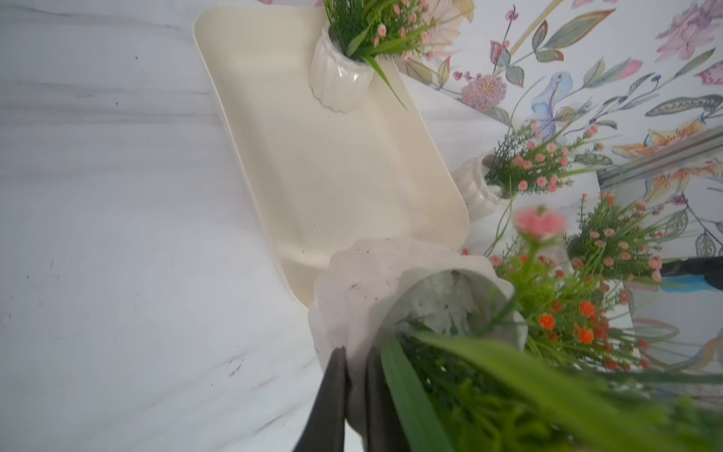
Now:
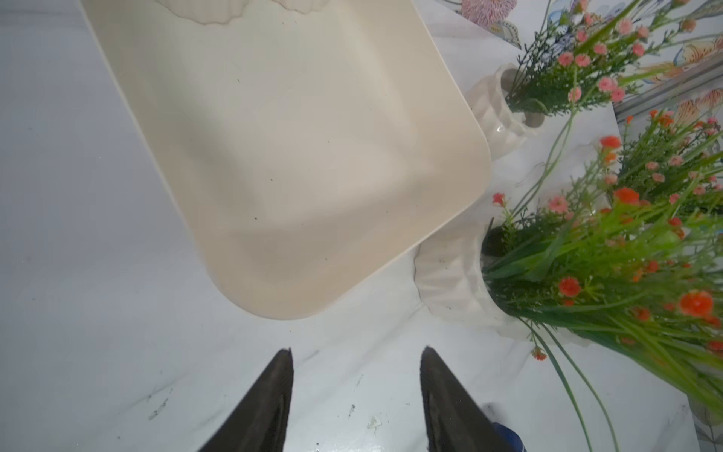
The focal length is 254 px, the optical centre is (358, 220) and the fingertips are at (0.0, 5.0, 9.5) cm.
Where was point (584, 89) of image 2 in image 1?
[532, 181]
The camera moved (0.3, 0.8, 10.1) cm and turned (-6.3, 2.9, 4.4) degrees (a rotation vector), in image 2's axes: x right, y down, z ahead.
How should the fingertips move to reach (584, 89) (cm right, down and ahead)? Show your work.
Same point in image 1: (532, 181)
Lens distortion: small
Without the rotation = (532, 181) rotated by (6.3, -2.9, -4.4) degrees = (513, 141)
Parallax in x = 513 - 584 = -71 px
Pixels from centre = 513 - 358 = 155 px
Depth = (focal length * move right - pixels from centre * move ahead) / parallax = (254 * 0.3 - 155 * 10.1) / (-71) = (76.2 - 1565.5) / (-71) = -1489.3 / (-71) = 21.0 cm
Right of the camera ~ 18.8 cm
Down from the camera ~ -10.2 cm
From the fingertips = (right, down, depth) - fingertips = (18.8, -10.2, 21.0) - (0.0, 5.0, 9.5) = (18.8, -15.2, 11.5) cm
Between the fingers? no
